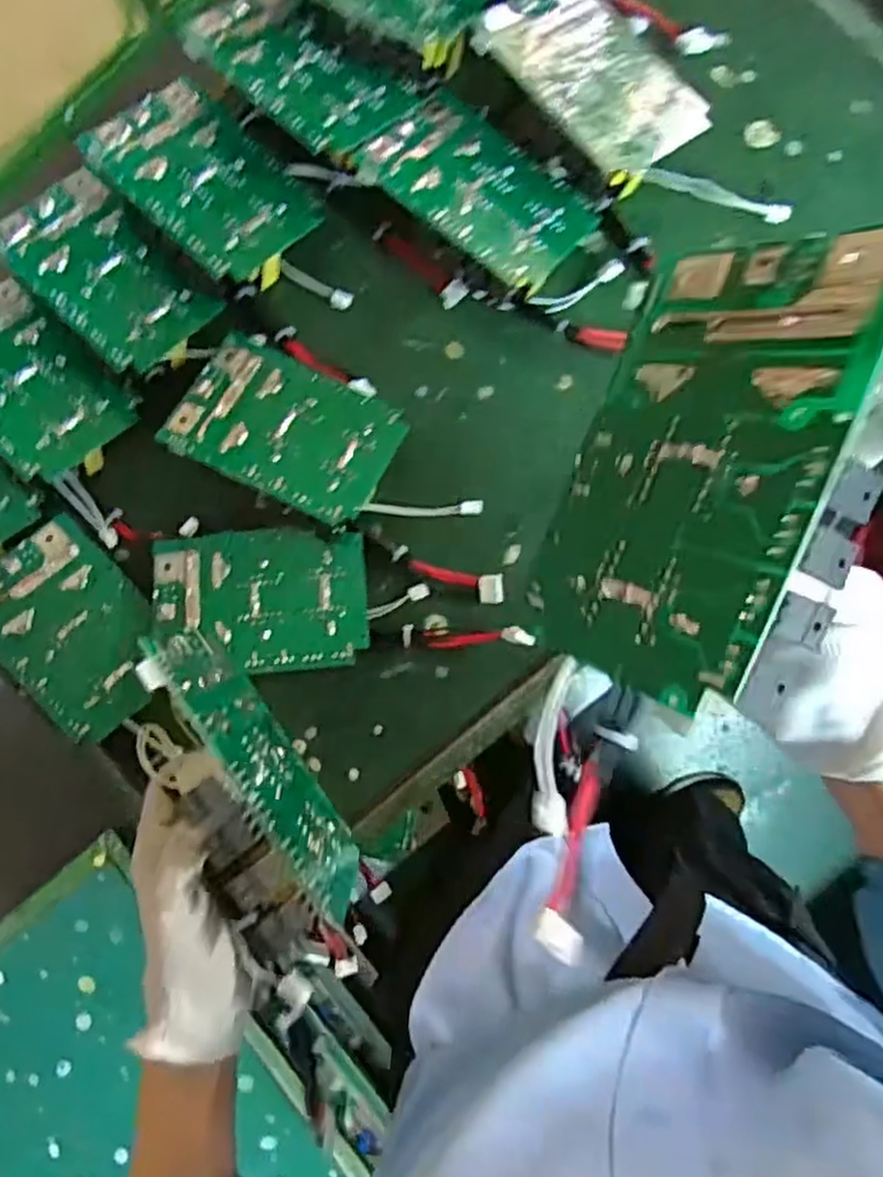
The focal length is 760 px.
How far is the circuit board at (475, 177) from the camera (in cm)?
58.4
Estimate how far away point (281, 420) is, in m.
0.58
